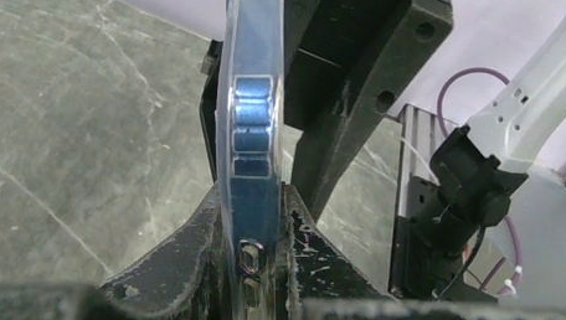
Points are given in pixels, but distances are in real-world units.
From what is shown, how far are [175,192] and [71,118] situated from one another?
0.149 metres

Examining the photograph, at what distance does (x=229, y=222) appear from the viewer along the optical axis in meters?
0.102

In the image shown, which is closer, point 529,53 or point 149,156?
point 149,156

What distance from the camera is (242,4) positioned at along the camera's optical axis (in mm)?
101

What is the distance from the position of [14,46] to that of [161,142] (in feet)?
0.749

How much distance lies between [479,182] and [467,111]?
1.148 feet

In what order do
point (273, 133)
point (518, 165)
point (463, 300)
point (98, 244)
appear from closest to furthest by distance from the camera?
point (273, 133), point (98, 244), point (518, 165), point (463, 300)

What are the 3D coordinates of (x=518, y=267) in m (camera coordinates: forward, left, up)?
(0.646, -0.281, -0.128)

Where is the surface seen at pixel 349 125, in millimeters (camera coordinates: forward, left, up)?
(221, -27, 14)

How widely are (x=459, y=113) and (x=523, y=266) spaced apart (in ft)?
0.931

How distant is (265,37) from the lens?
97 millimetres

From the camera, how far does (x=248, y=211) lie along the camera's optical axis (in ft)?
0.322

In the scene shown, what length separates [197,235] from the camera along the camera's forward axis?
4.06 inches

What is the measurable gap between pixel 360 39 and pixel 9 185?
40.3 centimetres

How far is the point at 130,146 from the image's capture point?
23.23 inches

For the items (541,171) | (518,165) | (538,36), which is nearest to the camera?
(518,165)

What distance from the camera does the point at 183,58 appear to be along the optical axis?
0.751m

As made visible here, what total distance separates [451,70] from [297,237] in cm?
77.8

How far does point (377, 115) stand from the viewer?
0.225 metres

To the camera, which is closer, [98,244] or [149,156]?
[98,244]

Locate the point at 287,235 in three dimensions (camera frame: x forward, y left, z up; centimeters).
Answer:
(10.3, -0.1, -1.4)

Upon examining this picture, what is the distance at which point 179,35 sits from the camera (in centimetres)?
79.6

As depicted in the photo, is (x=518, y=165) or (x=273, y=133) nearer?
(x=273, y=133)
